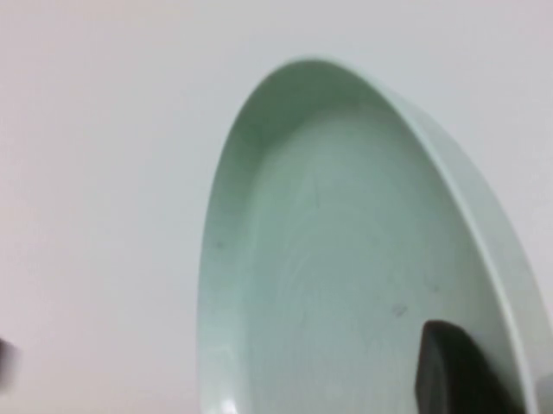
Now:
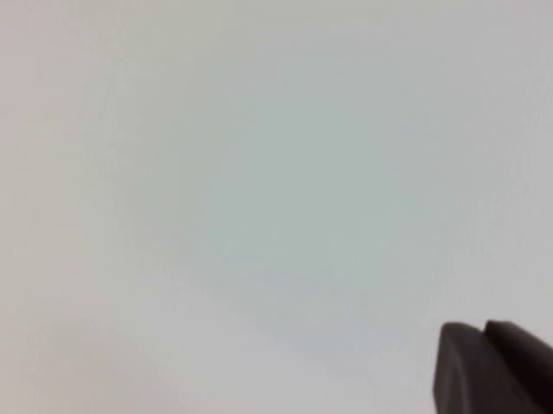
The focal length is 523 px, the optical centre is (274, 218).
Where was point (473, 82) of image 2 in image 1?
out of view
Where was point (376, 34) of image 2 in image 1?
out of view
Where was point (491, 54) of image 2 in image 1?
out of view
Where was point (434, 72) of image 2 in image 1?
out of view
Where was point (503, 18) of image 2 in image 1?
out of view
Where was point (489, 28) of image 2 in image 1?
out of view
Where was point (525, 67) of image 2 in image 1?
out of view
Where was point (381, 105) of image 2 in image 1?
out of view
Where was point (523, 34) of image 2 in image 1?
out of view
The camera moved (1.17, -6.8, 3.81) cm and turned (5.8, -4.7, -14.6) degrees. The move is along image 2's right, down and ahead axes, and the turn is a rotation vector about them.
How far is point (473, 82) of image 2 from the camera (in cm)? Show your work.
Match in image 1: out of view, so can't triangulate
Estimated depth: about 43.2 cm
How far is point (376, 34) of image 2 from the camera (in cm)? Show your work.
Match in image 1: out of view, so can't triangulate
Estimated depth: about 45.2 cm
